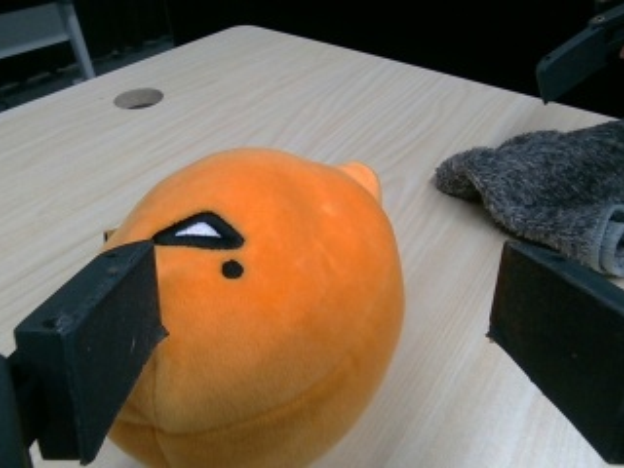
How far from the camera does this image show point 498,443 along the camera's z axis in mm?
189

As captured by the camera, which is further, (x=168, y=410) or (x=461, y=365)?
(x=461, y=365)

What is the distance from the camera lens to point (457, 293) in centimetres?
25.1

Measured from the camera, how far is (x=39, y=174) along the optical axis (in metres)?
0.325

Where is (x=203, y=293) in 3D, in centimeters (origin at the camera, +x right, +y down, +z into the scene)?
(-2.8, 1.5, 10.6)

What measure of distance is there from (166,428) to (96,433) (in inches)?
1.27

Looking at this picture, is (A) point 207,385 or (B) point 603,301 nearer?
(B) point 603,301

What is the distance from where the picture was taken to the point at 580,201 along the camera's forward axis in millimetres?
266

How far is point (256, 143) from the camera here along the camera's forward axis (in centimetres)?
36.6

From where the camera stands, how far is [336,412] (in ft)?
0.425

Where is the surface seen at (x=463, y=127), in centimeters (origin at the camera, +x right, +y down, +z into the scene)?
(13.7, -9.7, 39.4)

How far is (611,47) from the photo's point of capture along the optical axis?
246 millimetres

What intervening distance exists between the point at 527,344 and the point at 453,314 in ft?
0.522

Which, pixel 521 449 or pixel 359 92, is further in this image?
pixel 359 92

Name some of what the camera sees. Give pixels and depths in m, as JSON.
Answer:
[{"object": "plush", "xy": [285, 293], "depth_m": 0.119}]

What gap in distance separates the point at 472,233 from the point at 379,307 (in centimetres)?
17.3

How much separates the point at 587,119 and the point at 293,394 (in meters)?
0.422

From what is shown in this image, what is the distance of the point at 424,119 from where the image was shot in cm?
40.3
